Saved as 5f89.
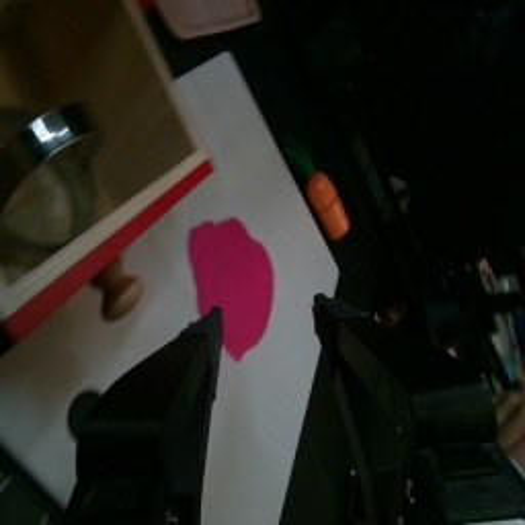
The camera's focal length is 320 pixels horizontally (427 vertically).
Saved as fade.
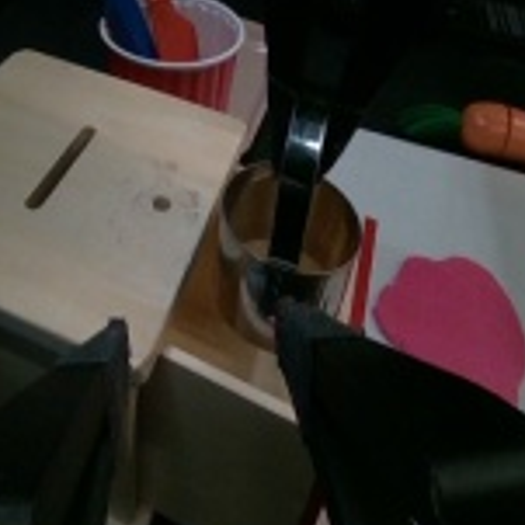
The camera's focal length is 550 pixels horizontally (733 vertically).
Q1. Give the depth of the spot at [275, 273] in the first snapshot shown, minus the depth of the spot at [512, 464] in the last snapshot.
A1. 0.201 meters

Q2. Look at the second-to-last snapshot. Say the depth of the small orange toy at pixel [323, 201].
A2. ~0.356 meters

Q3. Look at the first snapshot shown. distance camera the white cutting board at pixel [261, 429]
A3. ~0.233 meters

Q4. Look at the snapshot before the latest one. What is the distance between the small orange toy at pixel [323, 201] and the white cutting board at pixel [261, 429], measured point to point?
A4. ~0.199 meters

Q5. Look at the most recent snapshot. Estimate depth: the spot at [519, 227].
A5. ~0.407 meters

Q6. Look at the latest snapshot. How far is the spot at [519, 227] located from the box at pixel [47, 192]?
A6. ~0.335 meters

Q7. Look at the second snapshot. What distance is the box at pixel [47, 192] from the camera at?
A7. ~0.199 meters

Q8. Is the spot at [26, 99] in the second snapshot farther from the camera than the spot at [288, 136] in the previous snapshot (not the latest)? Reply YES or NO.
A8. NO

